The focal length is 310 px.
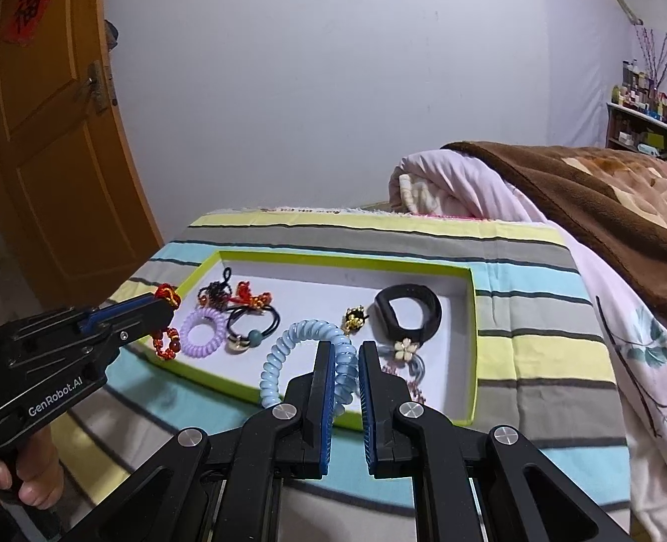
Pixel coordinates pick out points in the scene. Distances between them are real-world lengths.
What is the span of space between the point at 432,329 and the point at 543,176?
47.8 cm

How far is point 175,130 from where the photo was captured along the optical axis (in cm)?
109.1

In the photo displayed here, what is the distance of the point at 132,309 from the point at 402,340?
7.49 inches

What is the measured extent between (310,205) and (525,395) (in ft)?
4.26

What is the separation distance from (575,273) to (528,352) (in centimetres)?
14.7

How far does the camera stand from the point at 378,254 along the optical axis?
13.69 inches

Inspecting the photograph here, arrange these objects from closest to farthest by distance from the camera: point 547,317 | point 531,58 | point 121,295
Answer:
point 547,317 < point 121,295 < point 531,58

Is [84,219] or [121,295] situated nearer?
[121,295]

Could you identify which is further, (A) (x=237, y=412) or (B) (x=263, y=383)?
(A) (x=237, y=412)

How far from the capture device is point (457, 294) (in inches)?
10.51

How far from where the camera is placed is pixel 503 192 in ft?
1.55

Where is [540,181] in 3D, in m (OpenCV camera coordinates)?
(0.401, -0.177, 0.479)

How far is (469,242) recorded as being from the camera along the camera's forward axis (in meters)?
0.34

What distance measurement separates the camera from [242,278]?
34.7cm

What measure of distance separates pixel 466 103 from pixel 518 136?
39.0cm

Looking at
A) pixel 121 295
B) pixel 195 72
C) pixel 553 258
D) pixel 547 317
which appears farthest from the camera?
pixel 195 72

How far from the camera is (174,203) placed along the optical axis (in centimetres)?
127.5

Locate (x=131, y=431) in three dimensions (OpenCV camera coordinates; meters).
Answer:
(-0.173, 0.135, 0.191)

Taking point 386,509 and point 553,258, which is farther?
point 553,258

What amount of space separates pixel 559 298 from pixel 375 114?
3.872 feet

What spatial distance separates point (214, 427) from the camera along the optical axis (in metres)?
0.20

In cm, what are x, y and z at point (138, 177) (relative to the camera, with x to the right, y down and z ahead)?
(-67.2, -32.2, 86.2)

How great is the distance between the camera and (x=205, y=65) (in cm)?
95.5
